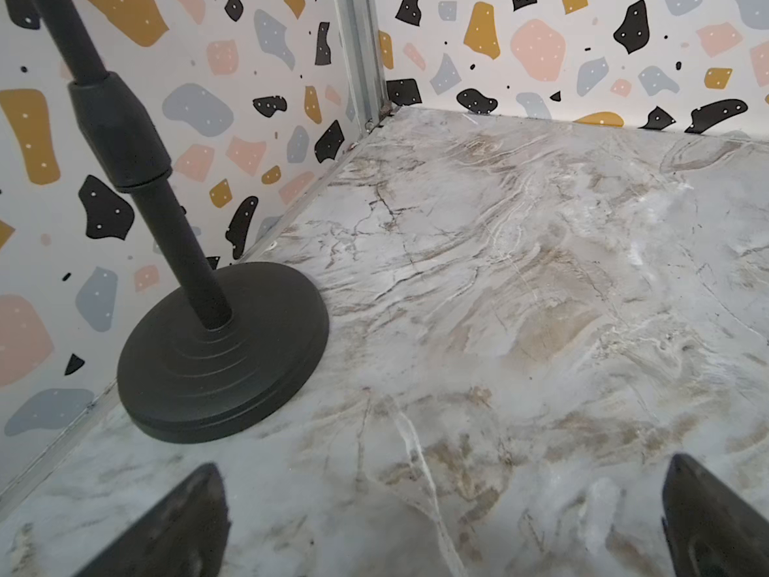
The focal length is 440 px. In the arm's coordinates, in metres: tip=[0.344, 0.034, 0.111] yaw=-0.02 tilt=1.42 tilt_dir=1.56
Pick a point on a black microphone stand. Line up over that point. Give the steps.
Black microphone stand: at (220, 347)
Spot straight below the gripper: below the picture
Gap right in the picture ~ -0.131 m
Gap up in the picture ~ 0.120 m
Picture right, in the arm's axes = (cos(yaw), sin(yaw)) = (cos(-0.02), sin(-0.02)) = (1.000, -0.020)
Picture up, in the arm's axes = (-sin(yaw), cos(yaw)) = (0.020, 1.000)
Move = gap right * picture right + gap up * picture up = -0.131 * (1.000, -0.020) + 0.120 * (0.020, 1.000) = (-0.129, 0.123) m
New position = tip + move = (0.344, 0.034) + (-0.129, 0.123) = (0.215, 0.157) m
Length of the move = sqrt((-0.129)**2 + 0.123**2) = 0.178 m
Lined up before moving (within 0.02 m)? 0.178 >= 0.02, so no
